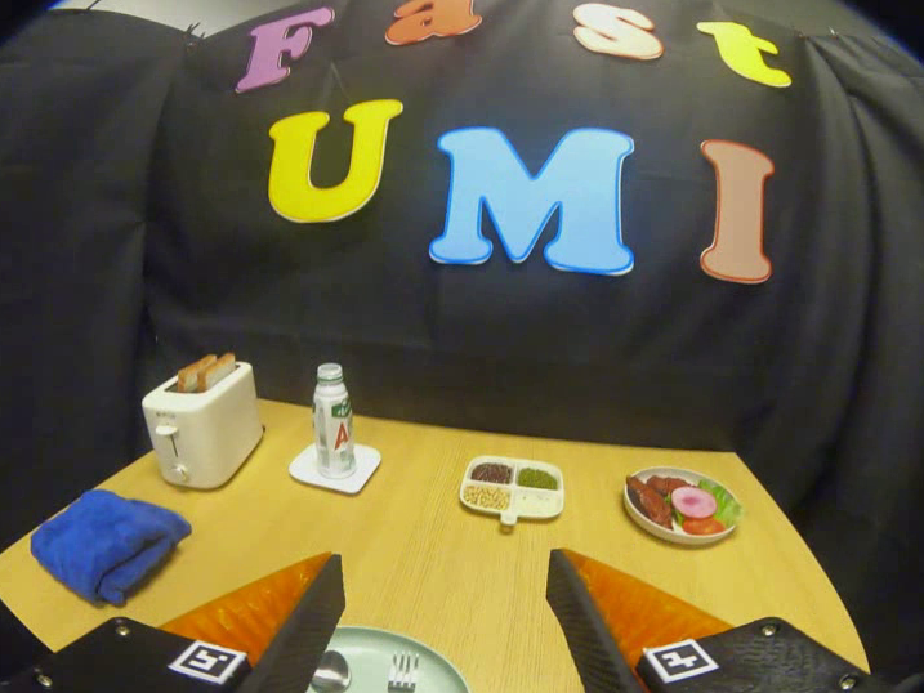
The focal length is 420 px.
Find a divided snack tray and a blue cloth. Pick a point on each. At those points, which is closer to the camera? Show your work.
Divided snack tray: pixel (492, 493), depth ~ 61.6 cm
Blue cloth: pixel (110, 539), depth ~ 32.9 cm
Comparison: 32.9 < 61.6
Closer: blue cloth
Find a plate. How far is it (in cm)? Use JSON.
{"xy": [654, 528], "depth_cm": 52.6}
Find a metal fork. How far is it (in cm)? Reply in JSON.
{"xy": [401, 680], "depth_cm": 29.5}
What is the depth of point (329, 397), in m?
0.605
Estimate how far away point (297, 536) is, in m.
0.509
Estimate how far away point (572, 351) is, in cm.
74.1
